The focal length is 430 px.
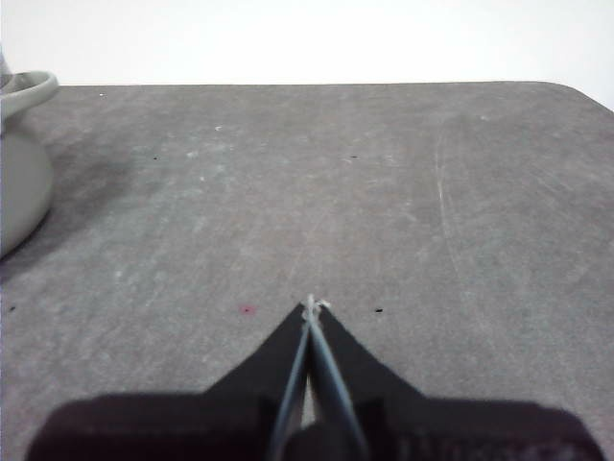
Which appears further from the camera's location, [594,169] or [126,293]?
[594,169]

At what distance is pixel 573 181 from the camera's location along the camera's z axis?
43.2cm

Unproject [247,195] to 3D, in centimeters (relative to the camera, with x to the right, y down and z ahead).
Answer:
(-6.4, -3.2, 41.4)

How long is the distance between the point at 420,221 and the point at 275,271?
0.452 ft

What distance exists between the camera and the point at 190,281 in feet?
1.02

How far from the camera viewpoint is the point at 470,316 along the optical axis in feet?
0.93

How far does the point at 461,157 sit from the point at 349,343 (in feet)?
1.40

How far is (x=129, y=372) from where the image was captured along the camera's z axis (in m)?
0.25

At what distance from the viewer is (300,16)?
2.179 feet

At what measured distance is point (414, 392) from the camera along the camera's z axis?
0.278ft

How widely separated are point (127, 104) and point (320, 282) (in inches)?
18.81

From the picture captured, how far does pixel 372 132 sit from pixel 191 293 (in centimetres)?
33.3

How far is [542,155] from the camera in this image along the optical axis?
0.48 meters

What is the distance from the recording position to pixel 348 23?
2.199ft

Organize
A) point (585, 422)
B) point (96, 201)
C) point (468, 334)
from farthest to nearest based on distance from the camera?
1. point (96, 201)
2. point (468, 334)
3. point (585, 422)

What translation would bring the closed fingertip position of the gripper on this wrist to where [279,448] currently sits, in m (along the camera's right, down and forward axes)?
(-0.006, 0.013, -0.056)

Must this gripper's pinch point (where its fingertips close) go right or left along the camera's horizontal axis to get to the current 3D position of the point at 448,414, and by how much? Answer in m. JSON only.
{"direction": "right", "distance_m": 0.017}

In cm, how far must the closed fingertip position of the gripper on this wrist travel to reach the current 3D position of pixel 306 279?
18.1

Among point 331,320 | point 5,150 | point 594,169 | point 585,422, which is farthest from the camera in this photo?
point 594,169

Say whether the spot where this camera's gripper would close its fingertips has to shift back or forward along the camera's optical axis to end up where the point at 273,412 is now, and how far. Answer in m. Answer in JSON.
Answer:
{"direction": "back", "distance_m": 0.065}

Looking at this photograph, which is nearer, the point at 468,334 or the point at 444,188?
the point at 468,334

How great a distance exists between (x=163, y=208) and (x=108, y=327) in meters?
0.14

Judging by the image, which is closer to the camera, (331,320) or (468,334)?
(331,320)

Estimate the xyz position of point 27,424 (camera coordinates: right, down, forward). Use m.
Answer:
(-0.148, 0.101, 0.222)

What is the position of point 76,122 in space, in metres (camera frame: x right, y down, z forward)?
(-0.312, -0.139, 0.568)

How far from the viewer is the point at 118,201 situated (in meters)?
0.40
